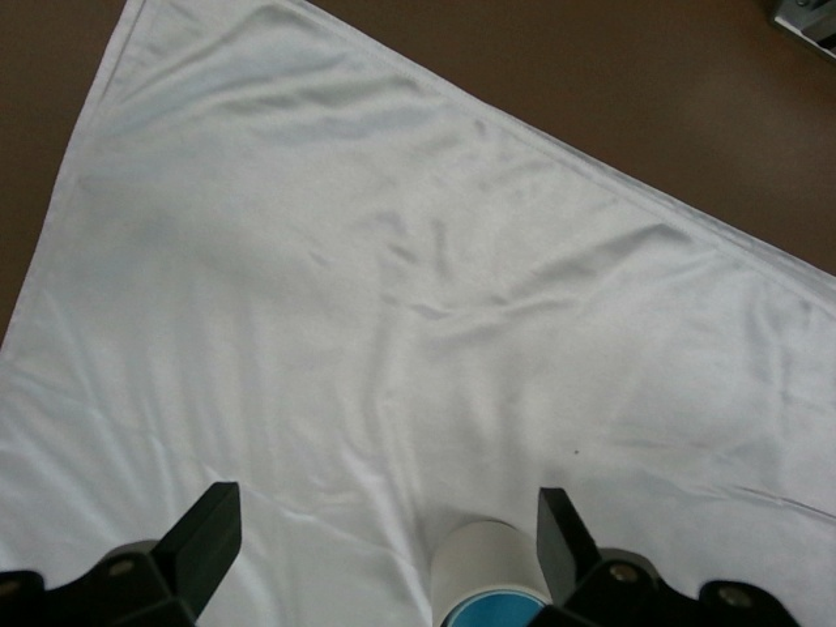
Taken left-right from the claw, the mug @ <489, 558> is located 2 inches to the right.
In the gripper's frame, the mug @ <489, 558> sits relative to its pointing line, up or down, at 5 inches down.
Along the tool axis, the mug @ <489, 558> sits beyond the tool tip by 8 inches.
